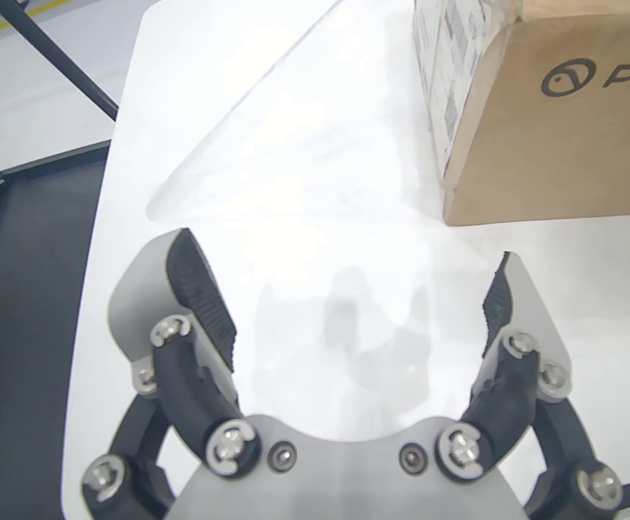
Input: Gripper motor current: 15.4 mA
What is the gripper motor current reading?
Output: 15.4 mA
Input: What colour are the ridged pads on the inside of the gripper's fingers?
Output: Black
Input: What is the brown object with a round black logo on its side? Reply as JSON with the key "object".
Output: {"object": "cardboard box"}
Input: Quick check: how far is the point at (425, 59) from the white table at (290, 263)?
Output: around 0.203m
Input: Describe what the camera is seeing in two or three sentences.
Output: A two-fingered gripper with its jaws open points at a smooth tabletop. A box with a printed logo stands at the upper right, partly out of view. A dark surface and part of the floor are visible past the left edge of the table.
